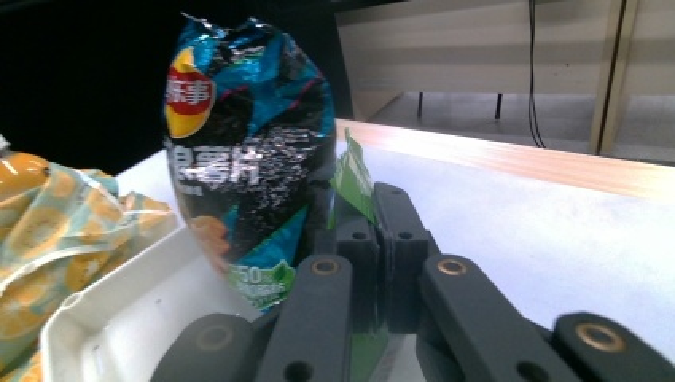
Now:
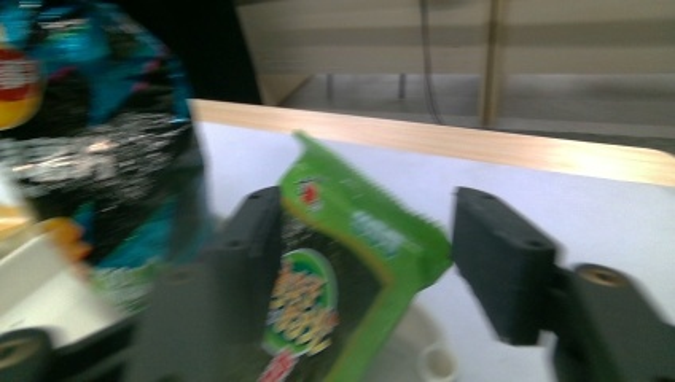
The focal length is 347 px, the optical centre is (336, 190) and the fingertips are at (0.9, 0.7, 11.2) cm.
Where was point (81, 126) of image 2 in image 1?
[239, 137]
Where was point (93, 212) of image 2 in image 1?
[238, 213]
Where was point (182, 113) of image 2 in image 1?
[327, 129]
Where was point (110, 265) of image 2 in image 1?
[249, 261]
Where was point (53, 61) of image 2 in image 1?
[229, 82]
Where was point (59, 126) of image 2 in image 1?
[221, 136]
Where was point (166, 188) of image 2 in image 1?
[303, 197]
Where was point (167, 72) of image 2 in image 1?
[320, 92]
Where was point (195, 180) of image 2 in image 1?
[328, 192]
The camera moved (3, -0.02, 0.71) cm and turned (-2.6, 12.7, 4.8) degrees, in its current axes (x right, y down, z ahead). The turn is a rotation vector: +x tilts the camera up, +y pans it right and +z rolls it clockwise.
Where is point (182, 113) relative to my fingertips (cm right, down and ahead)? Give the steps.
Same point in image 1: (327, 129)
Lens distortion: small
Corrected for the turn = (327, 129) rotated by (2.6, -12.7, -4.8) degrees = (242, 115)
Parallax in x = 242 − 182 = 60 px
Pixels from centre = 242 − 336 = -94 px
Depth = (focal length × move right − pixels from centre × move ahead) ÷ parallax = (347 × 3 − (-94) × 0.71) ÷ 60 = (1041 − (-66.74)) ÷ 60 = 1107.74 ÷ 60 = 18.5 cm
Right of the camera = (x − centre x) × depth ÷ focal length = (182 − 336) × 18.5 ÷ 347 = -8.2 cm
Down from the camera = (y − centre y) × depth ÷ focal length = (113 − 190) × 18.5 ÷ 347 = -4.1 cm
Offset = (right, down, depth) − fingertips = (-8.2, -4.1, 18.5) − (0.9, 0.7, 11.2) = (-9.1, -4.8, 7.3) cm
Would the fingertips close on that exact spot? no
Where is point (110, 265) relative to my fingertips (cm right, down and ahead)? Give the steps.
Same point in image 1: (249, 261)
Lens distortion: small
Corrected for the turn = (249, 261) rotated by (2.6, -12.7, -4.8) degrees = (169, 261)
Parallax in x = 169 − 110 = 59 px
Pixels from centre = 169 − 336 = -167 px
Depth = (focal length × move right − pixels from centre × move ahead) ÷ parallax = (347 × 3 − (-167) × 0.71) ÷ 59 = (1041 − (-118.57)) ÷ 59 = 1159.57 ÷ 59 = 19.7 cm
Right of the camera ≈ -13.0 cm
Down from the camera ≈ 4.3 cm
Offset = (right, down, depth) − fingertips = (-13.0, 4.3, 19.7) − (0.9, 0.7, 11.2) = (-13.9, 3.6, 8.5) cm
Would the fingertips close on that exact spot? no
